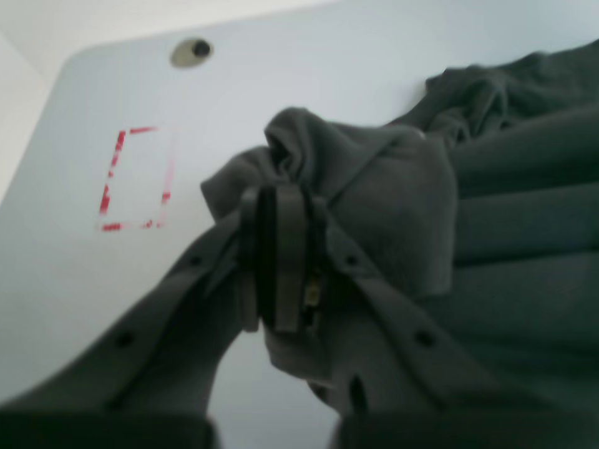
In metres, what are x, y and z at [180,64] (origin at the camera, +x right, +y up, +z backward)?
(-0.180, 0.241, -0.502)

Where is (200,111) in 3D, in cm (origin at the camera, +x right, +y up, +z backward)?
(-13.1, 15.0, -44.2)

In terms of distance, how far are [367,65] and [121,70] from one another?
38.2 cm

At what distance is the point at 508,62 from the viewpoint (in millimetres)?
382

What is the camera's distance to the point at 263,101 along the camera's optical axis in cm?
42.8

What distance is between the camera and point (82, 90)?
0.517 metres

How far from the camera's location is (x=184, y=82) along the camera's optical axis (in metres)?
0.479

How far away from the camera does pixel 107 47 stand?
0.571 metres

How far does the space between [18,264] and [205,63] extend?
362 mm

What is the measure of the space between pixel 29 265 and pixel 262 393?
31.5 cm

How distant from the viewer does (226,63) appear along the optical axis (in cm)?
48.3

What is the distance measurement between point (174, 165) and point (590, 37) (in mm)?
486

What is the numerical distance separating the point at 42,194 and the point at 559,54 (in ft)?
2.054

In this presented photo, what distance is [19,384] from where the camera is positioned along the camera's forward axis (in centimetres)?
30.3

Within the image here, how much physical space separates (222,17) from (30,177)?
381mm

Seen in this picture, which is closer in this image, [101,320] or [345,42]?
[101,320]

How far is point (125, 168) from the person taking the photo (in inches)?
16.39

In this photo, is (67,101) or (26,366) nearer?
(26,366)

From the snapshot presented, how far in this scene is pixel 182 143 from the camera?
0.418 meters

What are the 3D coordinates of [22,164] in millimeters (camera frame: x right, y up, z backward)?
(-399, 87, -462)

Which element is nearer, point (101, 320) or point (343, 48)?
point (101, 320)
